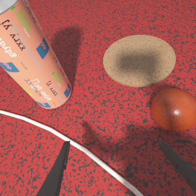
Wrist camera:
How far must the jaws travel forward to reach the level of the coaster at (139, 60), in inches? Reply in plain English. I'd say 4.2 in.
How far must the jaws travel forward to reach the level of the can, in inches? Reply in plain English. I'd say 0.5 in.
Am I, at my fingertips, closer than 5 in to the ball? Yes
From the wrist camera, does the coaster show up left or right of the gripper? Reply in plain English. Looks like right.
